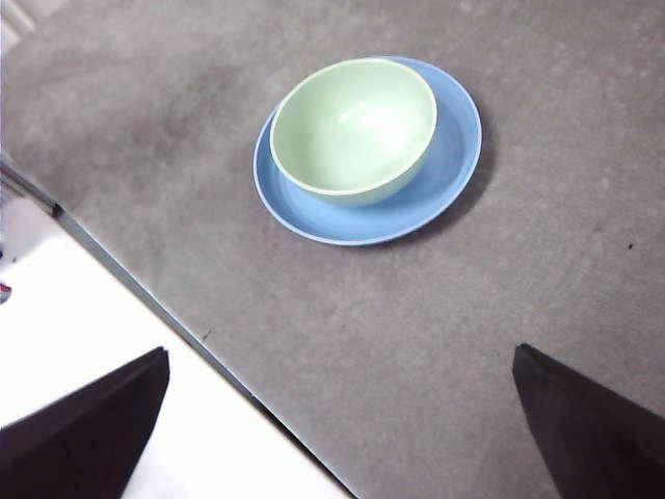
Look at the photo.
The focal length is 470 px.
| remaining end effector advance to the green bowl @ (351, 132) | 332 mm |
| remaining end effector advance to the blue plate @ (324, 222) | 275 mm |
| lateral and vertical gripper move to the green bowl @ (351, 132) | 10 mm right, then 16 mm up |
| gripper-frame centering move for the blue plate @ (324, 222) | 14 mm left, then 52 mm down |
